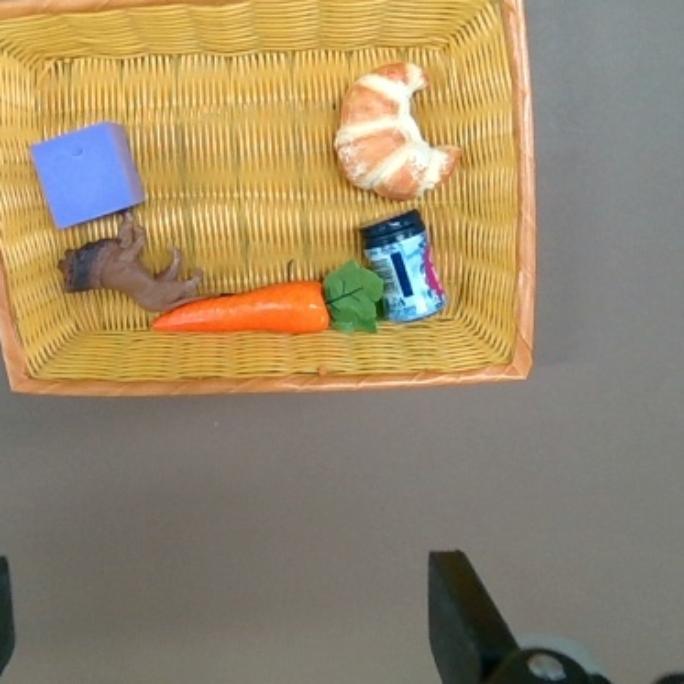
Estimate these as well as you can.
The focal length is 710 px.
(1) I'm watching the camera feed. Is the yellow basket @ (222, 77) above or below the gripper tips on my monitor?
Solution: Above
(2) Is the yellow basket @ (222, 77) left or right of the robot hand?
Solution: Left
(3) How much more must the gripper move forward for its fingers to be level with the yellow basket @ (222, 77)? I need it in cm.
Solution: Roughly 40.2 cm
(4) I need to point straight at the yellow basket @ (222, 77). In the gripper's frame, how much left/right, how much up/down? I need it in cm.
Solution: 2.2 cm to the left and 18.8 cm up
